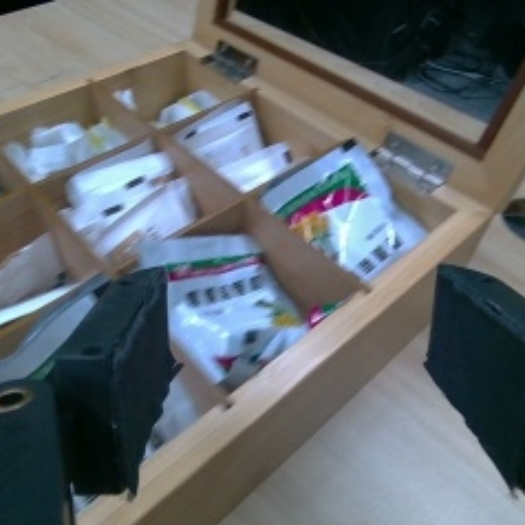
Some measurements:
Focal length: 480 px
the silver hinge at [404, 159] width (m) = 0.018
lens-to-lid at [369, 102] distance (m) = 0.247
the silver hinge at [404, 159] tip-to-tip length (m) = 0.036
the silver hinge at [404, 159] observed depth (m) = 0.238
